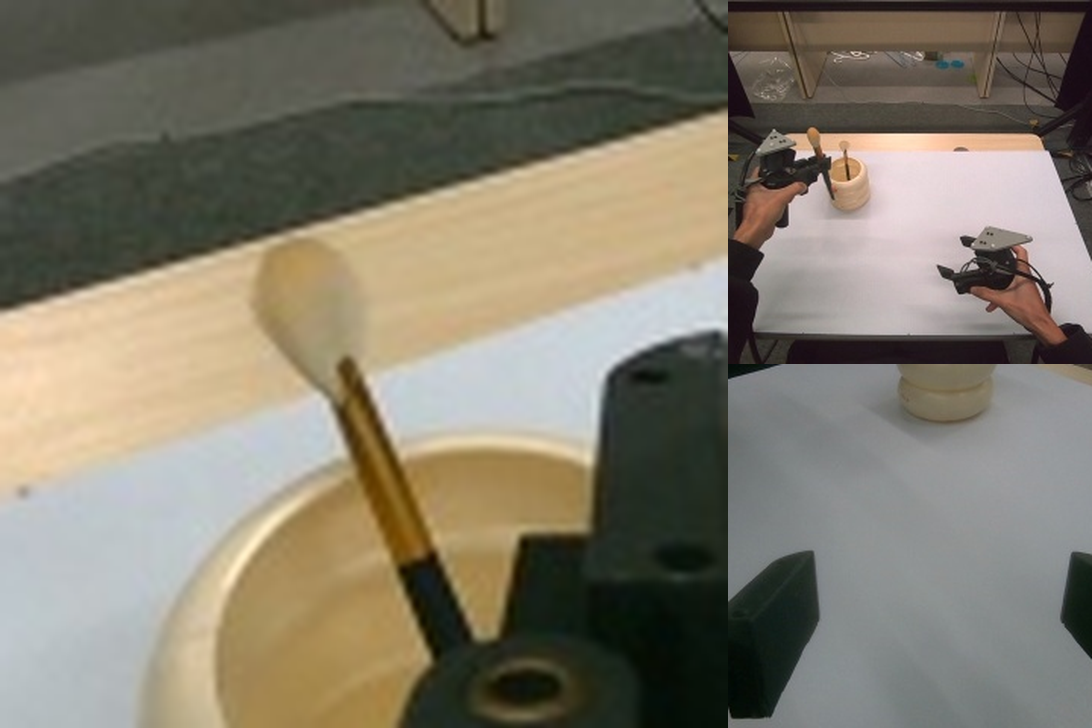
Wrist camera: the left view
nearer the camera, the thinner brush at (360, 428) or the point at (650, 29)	thinner brush at (360, 428)
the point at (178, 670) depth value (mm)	229
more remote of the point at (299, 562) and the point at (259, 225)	point at (259, 225)
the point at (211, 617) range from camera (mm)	234
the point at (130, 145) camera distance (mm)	1693
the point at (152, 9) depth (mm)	1922
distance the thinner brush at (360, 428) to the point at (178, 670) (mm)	47
